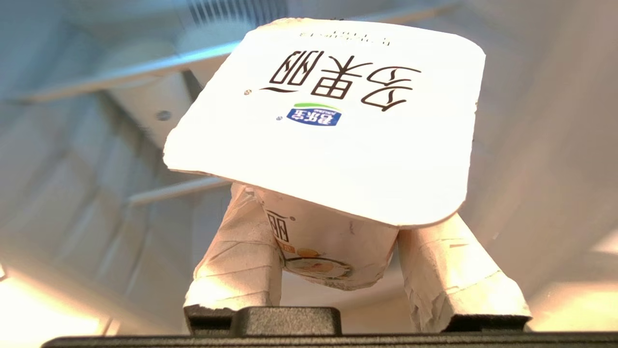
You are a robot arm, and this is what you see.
**I'm trying to tell which is farther from the camera, pixel [52, 201] or pixel [143, 205]. Tell me briefly.**
When pixel [52, 201] and pixel [143, 205] are compared by camera distance, the farther is pixel [143, 205].

**Need to know the nearer one: pixel [88, 200] or pixel [603, 285]. Tell me briefly.**
Of the two, pixel [88, 200] and pixel [603, 285], the one nearest the camera is pixel [88, 200].

**As seen in the photo, which lies farther from the camera: pixel [151, 293] or pixel [91, 253]? Tell me briefly.**
Between pixel [151, 293] and pixel [91, 253], the greater distance from the camera belongs to pixel [151, 293].

**Could you tell me how far apart pixel [52, 201] and pixel [88, 200] really are? Tell me briefly.**
Between pixel [52, 201] and pixel [88, 200], the distance is 0.034m.

**Depth to pixel [60, 85], please. Tell me briefly.**
From where the picture was taken, pixel [60, 85] is about 0.260m away.

**how far between pixel [151, 293] and pixel [91, 253]
Tell me briefly.**
Pixel [151, 293] and pixel [91, 253] are 0.088m apart.

**Pixel [143, 205] from pixel [60, 85], distance? Tell me briefly.**
A straight line from pixel [143, 205] to pixel [60, 85] would be 0.136m long.

